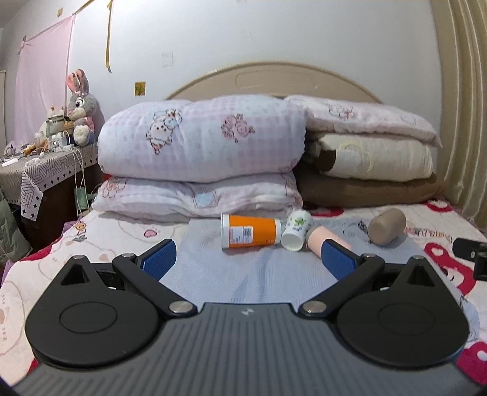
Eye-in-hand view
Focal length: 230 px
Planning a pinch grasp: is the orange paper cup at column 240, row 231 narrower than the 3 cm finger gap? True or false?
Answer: false
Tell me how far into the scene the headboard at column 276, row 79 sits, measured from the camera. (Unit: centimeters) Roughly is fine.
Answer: 104 cm
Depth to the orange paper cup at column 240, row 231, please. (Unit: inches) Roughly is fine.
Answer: 20 in
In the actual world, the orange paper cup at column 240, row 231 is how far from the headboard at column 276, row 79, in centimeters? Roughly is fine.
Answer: 85 cm
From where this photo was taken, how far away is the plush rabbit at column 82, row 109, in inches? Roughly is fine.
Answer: 41 in
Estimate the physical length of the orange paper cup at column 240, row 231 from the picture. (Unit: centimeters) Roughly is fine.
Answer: 14 cm
